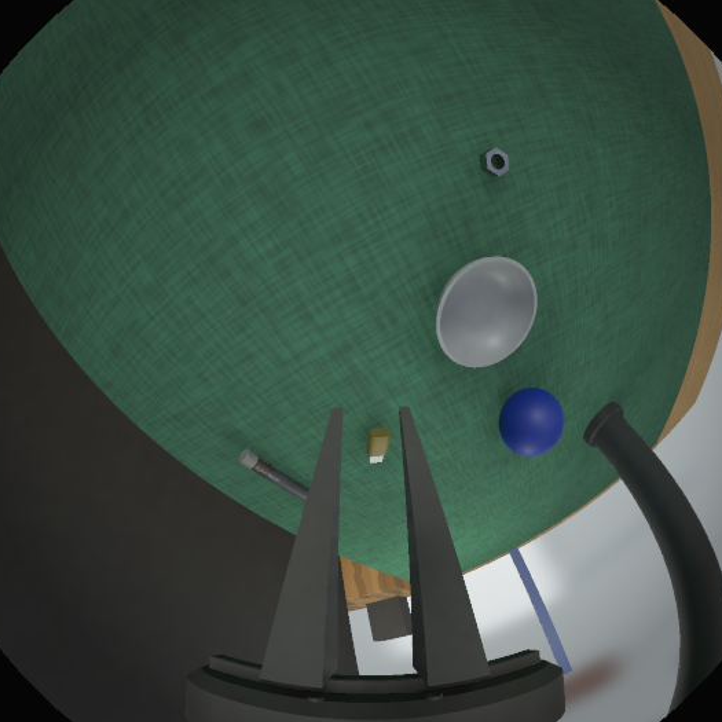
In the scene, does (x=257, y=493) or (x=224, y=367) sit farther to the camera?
(x=257, y=493)

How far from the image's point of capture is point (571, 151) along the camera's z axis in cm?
15.6

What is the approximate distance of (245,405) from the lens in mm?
242

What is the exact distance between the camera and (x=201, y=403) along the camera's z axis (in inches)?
9.21

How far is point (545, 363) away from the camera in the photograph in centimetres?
27.3

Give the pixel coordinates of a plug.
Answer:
[377,444]

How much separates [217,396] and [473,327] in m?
0.23

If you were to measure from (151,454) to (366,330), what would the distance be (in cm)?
59.9

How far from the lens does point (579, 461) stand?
43.5 centimetres

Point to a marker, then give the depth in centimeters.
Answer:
[272,475], 27.5 centimeters

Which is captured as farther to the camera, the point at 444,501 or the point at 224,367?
the point at 444,501

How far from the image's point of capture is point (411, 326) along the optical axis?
0.742 feet

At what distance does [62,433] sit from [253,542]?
545mm

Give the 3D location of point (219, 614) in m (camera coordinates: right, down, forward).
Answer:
(-0.305, 0.537, 0.395)

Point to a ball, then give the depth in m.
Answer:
[531,421], 0.234 m

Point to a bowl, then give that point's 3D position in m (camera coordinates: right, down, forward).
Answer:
(486, 311), at (0.104, -0.041, 0.224)

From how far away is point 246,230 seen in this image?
6.66 inches

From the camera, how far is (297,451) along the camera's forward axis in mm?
281

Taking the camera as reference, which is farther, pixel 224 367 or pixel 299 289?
pixel 224 367

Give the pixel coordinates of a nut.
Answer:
(498,158)

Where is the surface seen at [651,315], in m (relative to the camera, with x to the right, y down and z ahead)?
(0.429, -0.068, 0.270)

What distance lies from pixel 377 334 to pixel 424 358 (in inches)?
1.92
